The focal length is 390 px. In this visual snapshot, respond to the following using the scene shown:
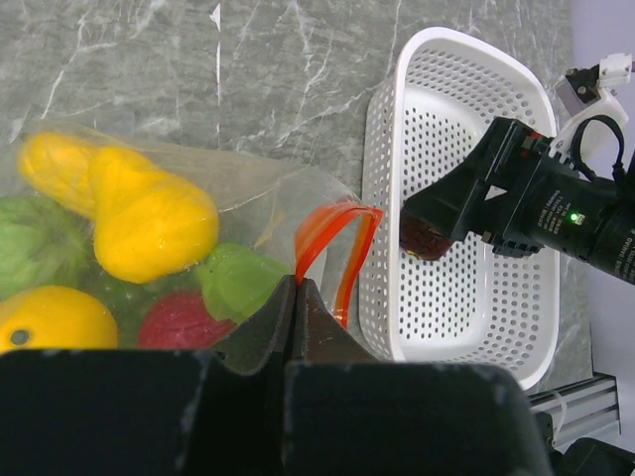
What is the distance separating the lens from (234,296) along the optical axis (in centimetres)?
26.1

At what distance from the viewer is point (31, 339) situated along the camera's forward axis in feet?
0.699

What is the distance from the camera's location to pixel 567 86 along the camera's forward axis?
0.303m

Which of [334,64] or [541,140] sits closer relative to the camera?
[541,140]

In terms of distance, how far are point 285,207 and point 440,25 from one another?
333 millimetres

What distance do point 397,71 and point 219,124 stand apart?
0.543 feet

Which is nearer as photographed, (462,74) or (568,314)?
(462,74)

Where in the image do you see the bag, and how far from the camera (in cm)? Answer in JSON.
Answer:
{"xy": [258, 193], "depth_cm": 36.1}

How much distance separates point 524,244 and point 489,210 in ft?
0.143

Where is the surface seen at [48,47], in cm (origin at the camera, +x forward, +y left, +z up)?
(29.1, 20.3, 14.7)

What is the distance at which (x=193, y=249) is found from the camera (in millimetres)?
257

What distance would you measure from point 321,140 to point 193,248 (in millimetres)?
201

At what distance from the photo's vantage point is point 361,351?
0.081 m

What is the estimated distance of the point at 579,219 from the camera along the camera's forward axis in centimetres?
27.1

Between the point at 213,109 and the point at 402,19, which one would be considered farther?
the point at 402,19

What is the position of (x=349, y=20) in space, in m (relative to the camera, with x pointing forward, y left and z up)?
(0.428, -0.037, 0.245)

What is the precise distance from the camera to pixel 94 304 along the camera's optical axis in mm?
239

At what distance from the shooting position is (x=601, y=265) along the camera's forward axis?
0.266 metres
